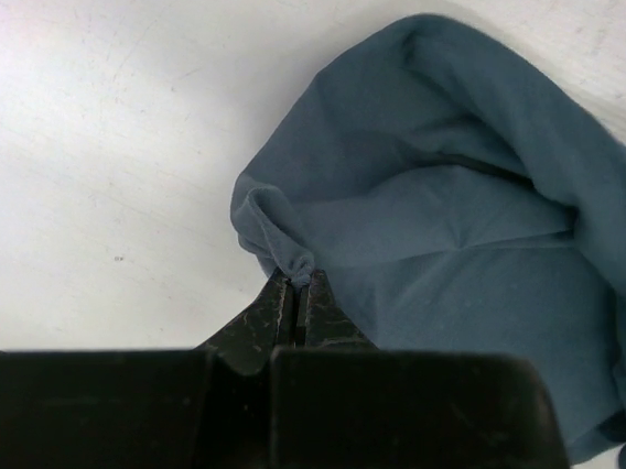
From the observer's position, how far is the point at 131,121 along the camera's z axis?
28.1 centimetres

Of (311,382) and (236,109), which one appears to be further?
(236,109)

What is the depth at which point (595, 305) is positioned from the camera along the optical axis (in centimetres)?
26.3

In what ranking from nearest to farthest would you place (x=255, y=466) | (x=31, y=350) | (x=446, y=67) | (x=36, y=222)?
1. (x=255, y=466)
2. (x=446, y=67)
3. (x=36, y=222)
4. (x=31, y=350)

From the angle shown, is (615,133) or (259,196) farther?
(615,133)

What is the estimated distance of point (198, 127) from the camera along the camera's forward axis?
10.84 inches

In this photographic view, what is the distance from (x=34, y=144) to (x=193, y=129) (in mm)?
118

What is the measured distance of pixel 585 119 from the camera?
218mm

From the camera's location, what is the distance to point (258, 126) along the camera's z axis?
0.269 metres

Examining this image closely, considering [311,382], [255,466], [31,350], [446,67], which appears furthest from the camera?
[31,350]

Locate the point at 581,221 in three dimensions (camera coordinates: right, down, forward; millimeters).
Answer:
(145, -7, 229)

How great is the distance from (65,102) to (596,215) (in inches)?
12.85

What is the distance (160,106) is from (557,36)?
234mm

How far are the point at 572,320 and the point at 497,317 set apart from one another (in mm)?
45

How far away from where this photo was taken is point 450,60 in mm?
223

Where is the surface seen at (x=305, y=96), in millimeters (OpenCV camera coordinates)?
(-4, -78, 245)

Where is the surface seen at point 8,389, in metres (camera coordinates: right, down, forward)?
(-0.023, 0.012, 0.033)

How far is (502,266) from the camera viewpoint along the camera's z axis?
0.267 m

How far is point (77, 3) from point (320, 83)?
6.24 inches

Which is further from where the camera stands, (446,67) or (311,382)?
(446,67)

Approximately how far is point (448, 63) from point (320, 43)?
2.89 inches

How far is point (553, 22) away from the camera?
224 mm

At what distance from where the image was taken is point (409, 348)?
295 millimetres
